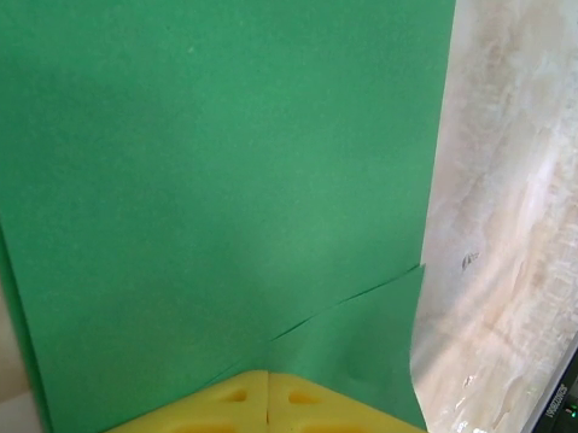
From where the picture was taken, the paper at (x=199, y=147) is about 6.9 centimetres away.
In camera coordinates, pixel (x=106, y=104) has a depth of 5.7 centimetres.
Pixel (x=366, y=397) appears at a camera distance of 13.3 centimetres.
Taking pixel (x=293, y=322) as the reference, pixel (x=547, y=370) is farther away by 27.1 centimetres.
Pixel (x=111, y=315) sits 6.5 centimetres from the camera.
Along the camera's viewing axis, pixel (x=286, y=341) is 9.8 centimetres out.
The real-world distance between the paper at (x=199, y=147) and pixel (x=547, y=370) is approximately 38.8 centimetres.
